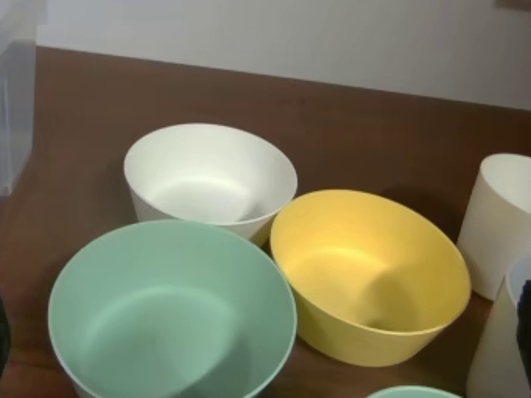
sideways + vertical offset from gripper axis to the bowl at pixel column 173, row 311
Aligning the claw with the bowl at pixel column 173, row 311 in the gripper's frame takes 0.046 m left and 0.147 m down.
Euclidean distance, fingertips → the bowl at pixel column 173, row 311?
Straight-line range from the fingertips to the bowl at pixel column 173, row 311: 0.215 m.
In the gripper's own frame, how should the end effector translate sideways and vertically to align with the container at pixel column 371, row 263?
To center the container at pixel column 371, row 263 on the tool axis, the gripper moves 0.082 m right and 0.160 m down.
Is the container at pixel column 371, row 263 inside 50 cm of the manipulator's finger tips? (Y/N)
Y
